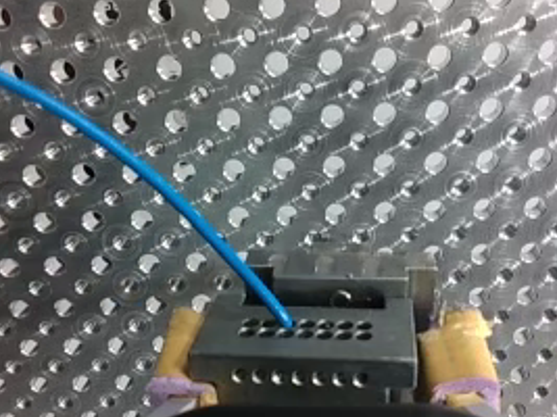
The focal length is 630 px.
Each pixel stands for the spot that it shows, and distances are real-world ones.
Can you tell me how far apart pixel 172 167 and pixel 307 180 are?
0.057m

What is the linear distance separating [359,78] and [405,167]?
0.135ft

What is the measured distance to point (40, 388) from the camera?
0.306m

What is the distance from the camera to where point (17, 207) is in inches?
10.88

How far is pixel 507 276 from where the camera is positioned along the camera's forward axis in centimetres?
27.3

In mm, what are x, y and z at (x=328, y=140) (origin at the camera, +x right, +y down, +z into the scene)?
(20, -28, 257)

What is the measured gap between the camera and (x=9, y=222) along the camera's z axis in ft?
0.915

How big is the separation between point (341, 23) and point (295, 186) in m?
0.067

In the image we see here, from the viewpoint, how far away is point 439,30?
240 mm

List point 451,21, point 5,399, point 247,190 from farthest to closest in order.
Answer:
point 5,399 > point 247,190 > point 451,21

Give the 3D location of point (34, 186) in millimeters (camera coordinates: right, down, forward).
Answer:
(-102, -9, 273)

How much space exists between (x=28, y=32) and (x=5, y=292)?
115mm

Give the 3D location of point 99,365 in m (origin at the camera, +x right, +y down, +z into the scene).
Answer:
(-0.085, 0.075, 0.302)

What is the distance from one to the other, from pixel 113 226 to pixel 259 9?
11.0cm

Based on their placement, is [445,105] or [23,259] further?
[23,259]

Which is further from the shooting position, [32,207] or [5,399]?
[5,399]

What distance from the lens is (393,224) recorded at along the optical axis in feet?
0.875

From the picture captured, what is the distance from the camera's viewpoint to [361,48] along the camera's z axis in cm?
24.4

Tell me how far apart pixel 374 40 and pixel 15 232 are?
0.564ft

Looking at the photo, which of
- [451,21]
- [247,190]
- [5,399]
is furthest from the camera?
[5,399]

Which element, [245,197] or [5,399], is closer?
[245,197]

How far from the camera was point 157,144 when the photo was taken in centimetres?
26.5

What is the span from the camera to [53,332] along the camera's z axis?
296mm
